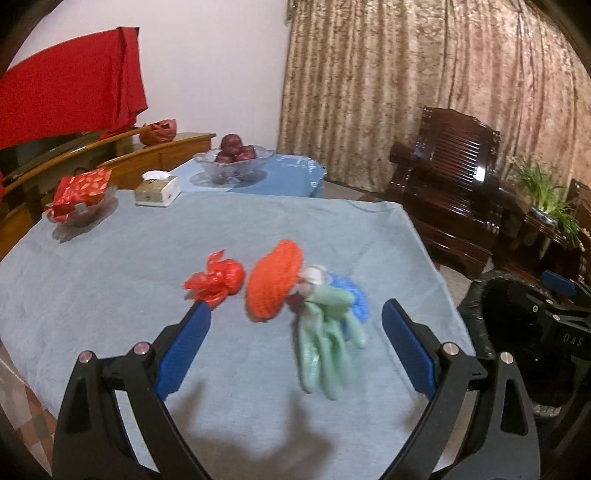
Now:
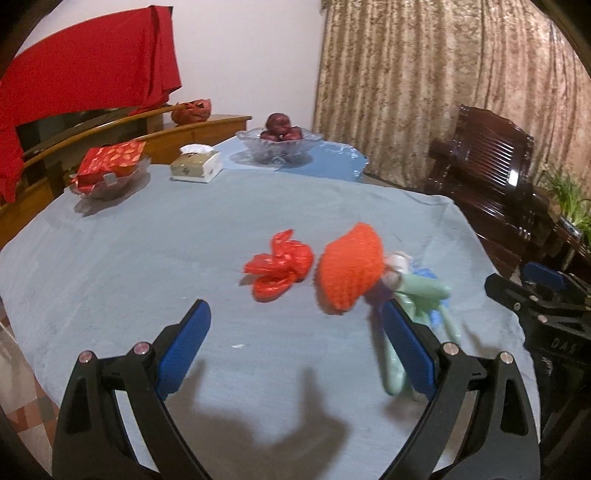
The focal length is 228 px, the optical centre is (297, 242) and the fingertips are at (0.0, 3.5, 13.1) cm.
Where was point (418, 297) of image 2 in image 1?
[326, 306]
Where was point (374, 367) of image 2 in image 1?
[293, 367]
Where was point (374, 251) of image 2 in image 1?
[293, 265]
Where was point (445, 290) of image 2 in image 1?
[348, 299]
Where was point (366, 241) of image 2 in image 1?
[286, 257]
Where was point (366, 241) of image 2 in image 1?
[286, 256]
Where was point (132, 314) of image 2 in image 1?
[105, 327]
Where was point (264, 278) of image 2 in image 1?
[203, 292]
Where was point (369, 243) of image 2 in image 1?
[289, 258]
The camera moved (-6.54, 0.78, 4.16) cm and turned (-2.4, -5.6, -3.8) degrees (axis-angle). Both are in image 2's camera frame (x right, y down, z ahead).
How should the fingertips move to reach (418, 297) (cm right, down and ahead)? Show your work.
Match in image 1: (326, 306)
Lens distortion: too large to triangulate
Estimated depth ~ 18.7 cm
Right of the camera ~ 11.4 cm
Down from the camera ~ 5.2 cm
From the fingertips = (right, down, depth) - fingertips = (11.4, 5.2, 18.7) - (0.0, 3.5, 13.1) = (11.4, 1.7, 5.6) cm
Between the fingers? no
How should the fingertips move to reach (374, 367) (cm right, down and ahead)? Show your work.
Match in image 1: (293, 367)
Lens distortion: too large to triangulate
Estimated depth ~ 18.6 cm
Right of the camera ~ 7.5 cm
Down from the camera ~ 12.1 cm
From the fingertips = (right, down, depth) - fingertips = (7.5, 12.1, 18.6) - (0.0, 3.5, 13.1) = (7.5, 8.6, 5.5) cm
Between the fingers? no
